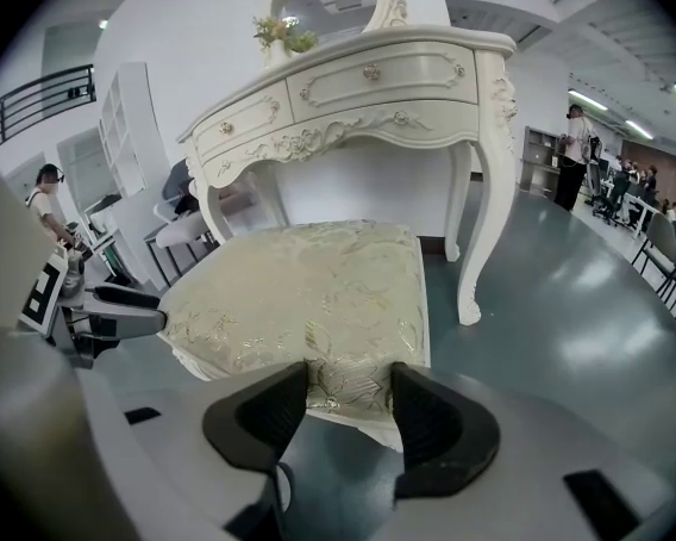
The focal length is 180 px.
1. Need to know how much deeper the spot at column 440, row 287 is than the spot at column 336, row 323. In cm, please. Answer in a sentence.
With the spot at column 336, row 323 set to zero depth, the spot at column 440, row 287 sits at 55.7 centimetres.
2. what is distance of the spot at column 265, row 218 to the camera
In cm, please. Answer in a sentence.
The spot at column 265, row 218 sits 106.6 centimetres from the camera.
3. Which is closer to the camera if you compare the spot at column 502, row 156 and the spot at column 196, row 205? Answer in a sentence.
Comparing how far the spot at column 502, row 156 and the spot at column 196, row 205 are from the camera, the nearer is the spot at column 502, row 156.
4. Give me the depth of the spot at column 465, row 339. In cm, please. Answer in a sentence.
The estimated depth of the spot at column 465, row 339 from the camera is 47.9 centimetres.
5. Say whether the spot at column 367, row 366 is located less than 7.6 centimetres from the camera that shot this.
no
